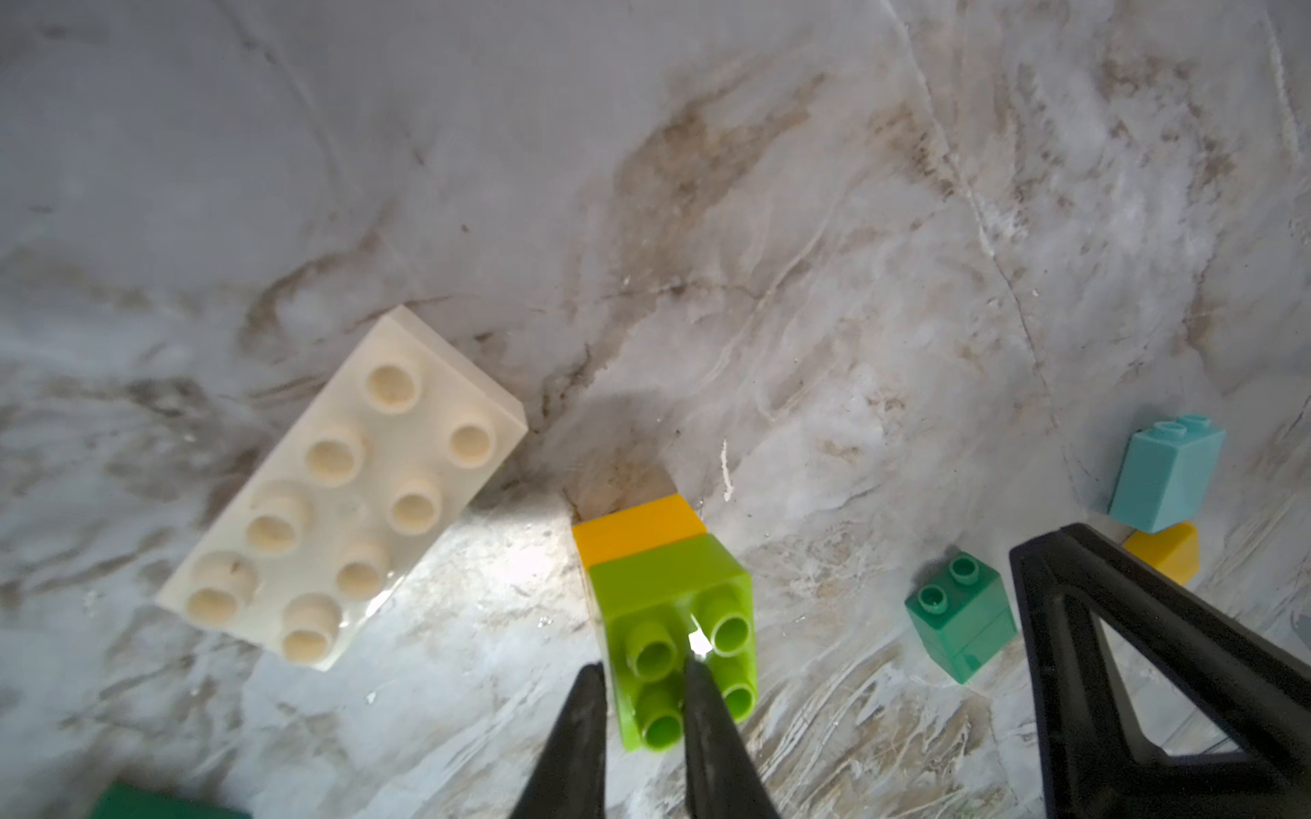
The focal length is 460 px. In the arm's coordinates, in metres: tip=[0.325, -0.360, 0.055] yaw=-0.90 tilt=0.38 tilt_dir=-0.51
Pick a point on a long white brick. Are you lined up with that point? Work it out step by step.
Long white brick: pixel (339, 496)
Going straight down, the gripper lands at: (648, 686)
Error right in the image ≈ -0.052 m
Error up in the image ≈ 0.041 m
Image right, in the arm's axes = (cos(yaw), sin(yaw)) = (cos(-0.90), sin(-0.90)) = (0.622, -0.783)
Image up, in the arm's axes = (-sin(yaw), cos(yaw)) = (0.783, 0.622)
Move = error right × image right + error up × image up = -0.052 × (0.622, -0.783) + 0.041 × (0.783, 0.622) = (0.000, 0.066) m
Target = tip + move = (0.325, -0.360) + (0.000, 0.066) = (0.325, -0.294) m
Length of the move = √(0.000² + 0.066²) = 0.066 m
Lined up (within 0.02 m)? 0.066 ≥ 0.02, so no
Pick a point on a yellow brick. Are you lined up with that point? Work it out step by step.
Yellow brick: pixel (640, 527)
Going straight down, the gripper lands at: (648, 686)
Error right in the image ≈ 0.008 m
Error up in the image ≈ 0.019 m
Image right, in the arm's axes = (cos(yaw), sin(yaw)) = (cos(-0.90), sin(-0.90)) = (0.622, -0.783)
Image up, in the arm's axes = (-sin(yaw), cos(yaw)) = (0.783, 0.622)
Move = error right × image right + error up × image up = 0.008 × (0.622, -0.783) + 0.019 × (0.783, 0.622) = (0.020, 0.006) m
Target = tip + move = (0.325, -0.360) + (0.020, 0.006) = (0.345, -0.354) m
Length of the move = √(0.020² + 0.006²) = 0.021 m
Lined up (within 0.02 m)? 0.021 ≥ 0.02, so no
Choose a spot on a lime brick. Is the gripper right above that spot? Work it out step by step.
Lime brick: pixel (674, 609)
Going straight down, the gripper lands at: (648, 686)
Error right in the image ≈ 0.005 m
Error up in the image ≈ 0.018 m
Image right, in the arm's axes = (cos(yaw), sin(yaw)) = (cos(-0.90), sin(-0.90)) = (0.622, -0.783)
Image up, in the arm's axes = (-sin(yaw), cos(yaw)) = (0.783, 0.622)
Move = error right × image right + error up × image up = 0.005 × (0.622, -0.783) + 0.018 × (0.783, 0.622) = (0.017, 0.007) m
Target = tip + move = (0.325, -0.360) + (0.017, 0.007) = (0.342, -0.353) m
Length of the move = √(0.017² + 0.007²) = 0.018 m
Lined up (within 0.02 m)? 0.018 < 0.02, so yes
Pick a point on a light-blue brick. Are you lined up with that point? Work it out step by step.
Light-blue brick: pixel (1165, 472)
Going straight down, the gripper lands at: (648, 686)
Error right in the image ≈ 0.233 m
Error up in the image ≈ 0.000 m
Image right, in the arm's axes = (cos(yaw), sin(yaw)) = (cos(-0.90), sin(-0.90)) = (0.622, -0.783)
Image up, in the arm's axes = (-sin(yaw), cos(yaw)) = (0.783, 0.622)
Move = error right × image right + error up × image up = 0.233 × (0.622, -0.783) + 0.000 × (0.783, 0.622) = (0.145, -0.182) m
Target = tip + move = (0.325, -0.360) + (0.145, -0.182) = (0.470, -0.542) m
Length of the move = √(0.145² + (-0.182)²) = 0.233 m
Lined up (within 0.02 m)? 0.233 ≥ 0.02, so no
